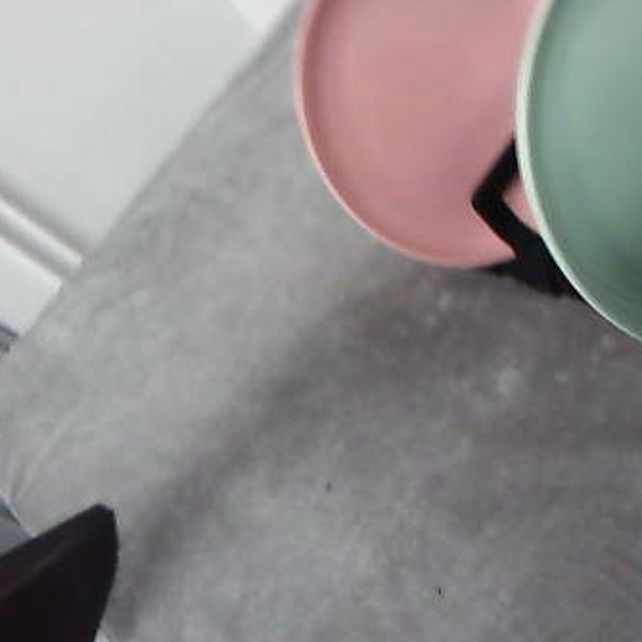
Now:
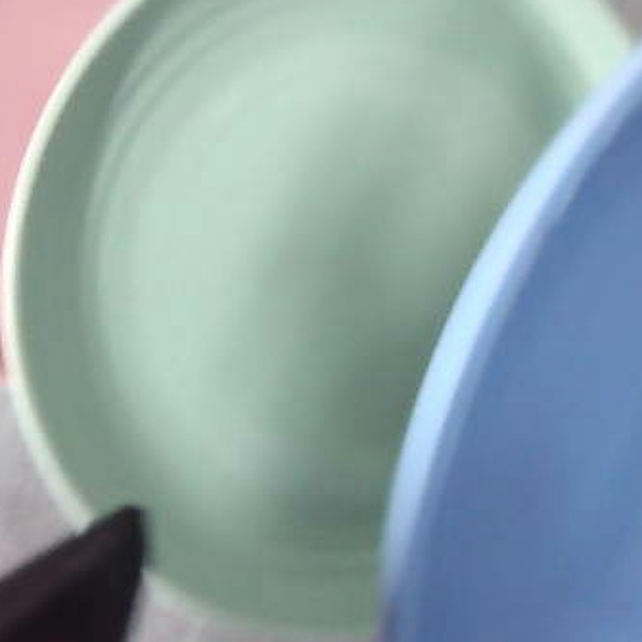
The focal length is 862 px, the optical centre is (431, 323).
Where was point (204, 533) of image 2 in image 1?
[587, 250]
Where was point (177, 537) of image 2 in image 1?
[575, 245]
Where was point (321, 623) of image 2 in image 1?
out of view
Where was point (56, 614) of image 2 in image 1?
on the gripper
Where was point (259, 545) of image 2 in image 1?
[612, 273]
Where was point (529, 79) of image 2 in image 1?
out of view
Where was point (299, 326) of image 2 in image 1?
out of view
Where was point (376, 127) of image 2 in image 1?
out of view
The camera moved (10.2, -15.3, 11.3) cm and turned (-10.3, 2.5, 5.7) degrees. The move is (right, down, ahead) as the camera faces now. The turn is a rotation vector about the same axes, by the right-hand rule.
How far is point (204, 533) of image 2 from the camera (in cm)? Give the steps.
Same point in image 1: (587, 250)
Lens distortion: small
With the camera's turn undone = (587, 250) rotated by (10.3, -2.5, -5.7) degrees = (537, 77)
Parallax in y = 77 - 533 = -456 px
Pixels from centre = 77 - 323 = -246 px
Depth = (focal length × move down - pixels from centre × move ahead) / parallax = (862 × (-15.3) - (-246) × 11.3) / (-456) = (-13188.6 - (-2779.8)) / (-456) = -10408.8 / (-456) = 22.8 cm
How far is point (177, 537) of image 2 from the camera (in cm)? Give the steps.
Same point in image 1: (575, 245)
Lens distortion: small
With the camera's turn undone = (575, 245) rotated by (10.3, -2.5, -5.7) degrees = (524, 73)
Parallax in y = 73 - 537 = -464 px
Pixels from centre = 73 - 323 = -250 px
Depth = (focal length × move down - pixels from centre × move ahead) / parallax = (862 × (-15.3) - (-250) × 11.3) / (-464) = (-13188.6 - (-2825)) / (-464) = -10363.6 / (-464) = 22.3 cm
